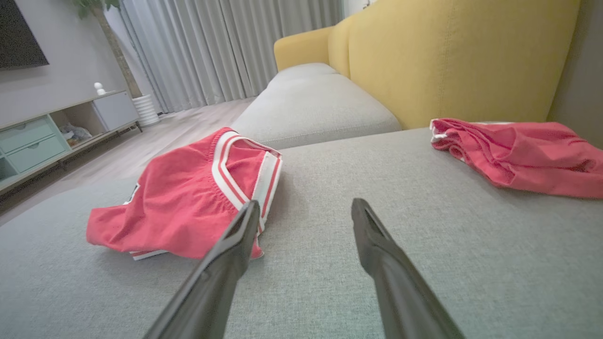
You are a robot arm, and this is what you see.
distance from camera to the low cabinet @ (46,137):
171.7 cm.
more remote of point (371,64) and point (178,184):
Point (371,64).
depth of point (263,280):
19.5 cm.
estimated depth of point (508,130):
22.3 cm.
